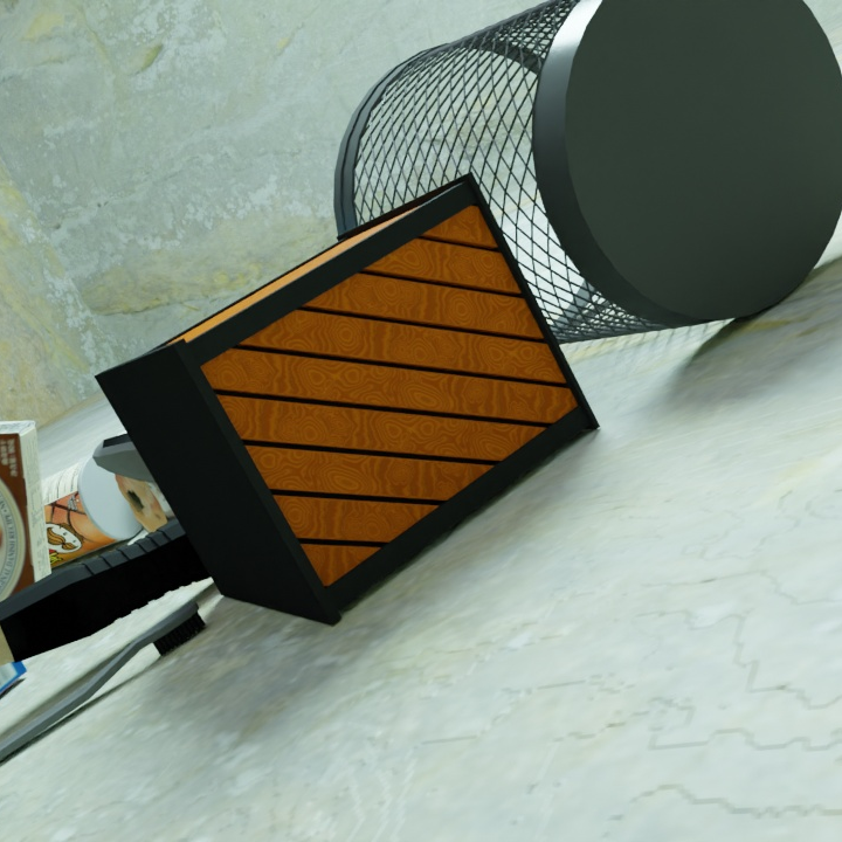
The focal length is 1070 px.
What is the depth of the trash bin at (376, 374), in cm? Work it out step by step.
Edges: (178, 520), (542, 313)
Real size ≈ 21.4 cm
Size in the image = √((542 − 178)² + (520 − 313)²) = 419 px
Distance from the camera = focal length × real size ÷ size in the image = 1070 × 21.4 ÷ 419 = 54.6 cm
